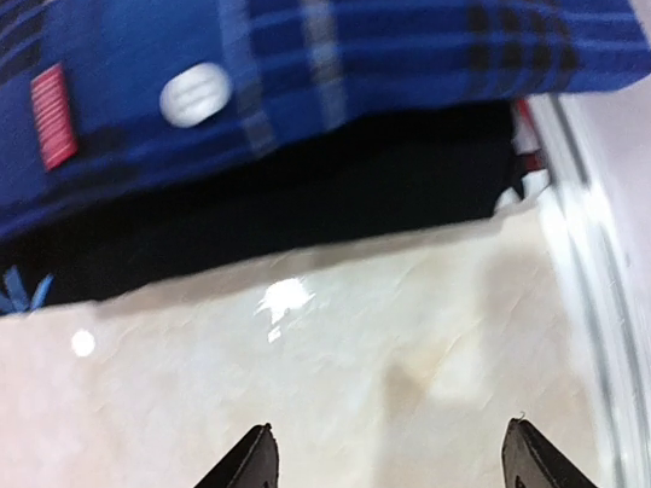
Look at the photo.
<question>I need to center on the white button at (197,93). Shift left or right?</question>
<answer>left</answer>
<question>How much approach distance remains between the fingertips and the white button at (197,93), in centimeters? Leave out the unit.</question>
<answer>2.9</answer>
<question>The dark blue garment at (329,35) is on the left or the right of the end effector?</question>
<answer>left</answer>
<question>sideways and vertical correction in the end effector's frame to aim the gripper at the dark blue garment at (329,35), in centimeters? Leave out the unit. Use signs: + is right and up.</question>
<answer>-1.4, 9.2</answer>
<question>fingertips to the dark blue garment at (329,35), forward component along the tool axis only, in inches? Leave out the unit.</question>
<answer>1.5</answer>
